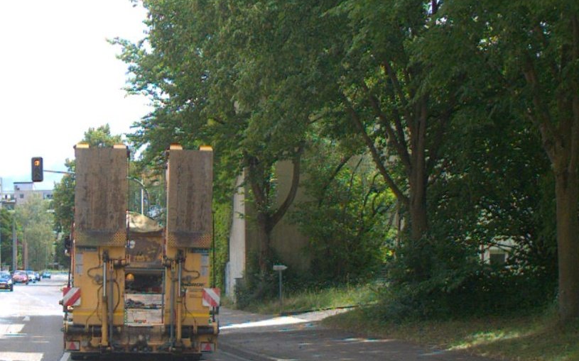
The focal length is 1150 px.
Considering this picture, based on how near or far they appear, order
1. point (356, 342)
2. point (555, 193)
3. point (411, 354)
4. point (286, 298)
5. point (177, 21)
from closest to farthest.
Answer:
point (411, 354) → point (356, 342) → point (555, 193) → point (177, 21) → point (286, 298)

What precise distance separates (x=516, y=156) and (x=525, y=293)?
9.52 ft

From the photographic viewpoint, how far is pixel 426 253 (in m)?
26.9

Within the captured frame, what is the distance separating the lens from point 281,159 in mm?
36831

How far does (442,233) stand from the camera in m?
27.1

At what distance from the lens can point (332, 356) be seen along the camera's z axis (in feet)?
64.8

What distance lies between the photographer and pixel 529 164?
27758 mm

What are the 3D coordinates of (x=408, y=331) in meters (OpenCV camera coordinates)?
(2.50, 3.05, 24.49)

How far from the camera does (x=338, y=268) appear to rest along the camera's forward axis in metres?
40.4

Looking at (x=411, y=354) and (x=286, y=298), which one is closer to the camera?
(x=411, y=354)

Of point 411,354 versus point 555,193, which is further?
point 555,193

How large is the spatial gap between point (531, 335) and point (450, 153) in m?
7.42

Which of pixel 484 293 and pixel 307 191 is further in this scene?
pixel 307 191

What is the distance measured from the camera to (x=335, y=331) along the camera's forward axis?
2685cm

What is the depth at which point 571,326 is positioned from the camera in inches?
762

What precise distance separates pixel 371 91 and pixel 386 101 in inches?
100

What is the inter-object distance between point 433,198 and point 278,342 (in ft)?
22.6

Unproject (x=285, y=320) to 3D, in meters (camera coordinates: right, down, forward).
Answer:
(-0.10, 3.77, 32.49)

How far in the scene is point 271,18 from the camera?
17.3 metres

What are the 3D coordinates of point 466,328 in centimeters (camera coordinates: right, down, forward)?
(354, 286, 2350)

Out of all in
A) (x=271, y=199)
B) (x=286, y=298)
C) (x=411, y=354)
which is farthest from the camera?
(x=271, y=199)

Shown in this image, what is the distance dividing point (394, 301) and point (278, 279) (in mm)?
13789

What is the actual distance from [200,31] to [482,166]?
24.3 feet
